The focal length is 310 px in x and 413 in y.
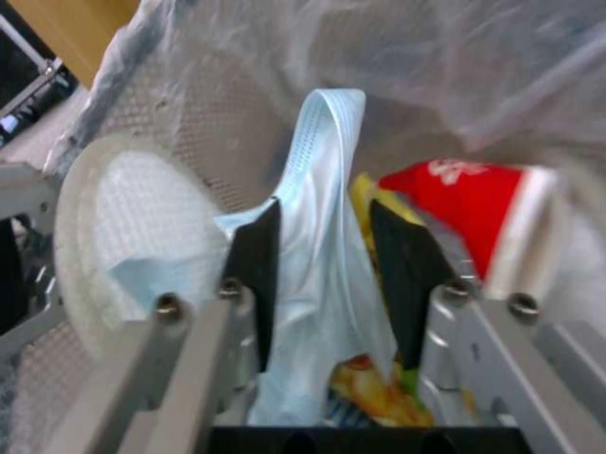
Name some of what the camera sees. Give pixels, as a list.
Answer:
- pale blue face mask (315,266)
- yellow wrapper (372,384)
- red paper cup (480,203)
- white slipper (125,215)

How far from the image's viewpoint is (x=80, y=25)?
409 mm
